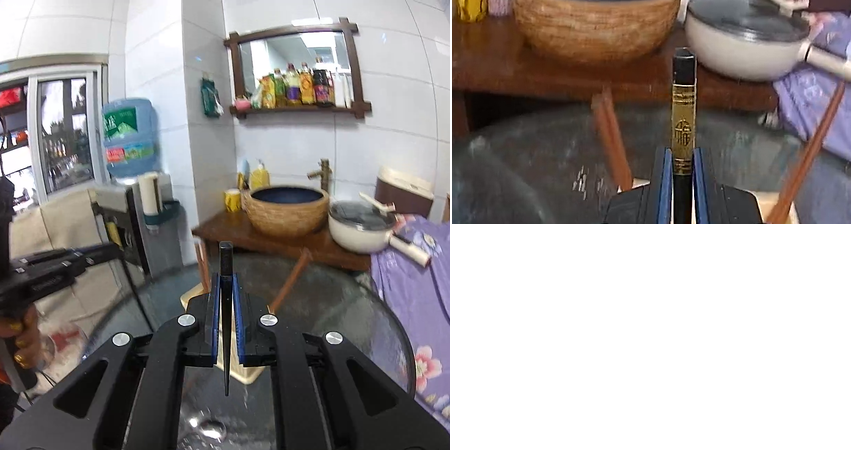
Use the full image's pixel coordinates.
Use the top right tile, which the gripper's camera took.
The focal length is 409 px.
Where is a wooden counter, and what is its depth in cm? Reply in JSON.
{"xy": [499, 69], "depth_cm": 76.3}
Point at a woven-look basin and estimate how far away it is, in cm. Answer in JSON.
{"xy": [596, 16], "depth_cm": 75.8}
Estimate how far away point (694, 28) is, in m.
0.868
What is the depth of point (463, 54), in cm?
79.7
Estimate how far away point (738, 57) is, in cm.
82.7
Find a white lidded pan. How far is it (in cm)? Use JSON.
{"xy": [748, 36], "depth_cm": 80.6}
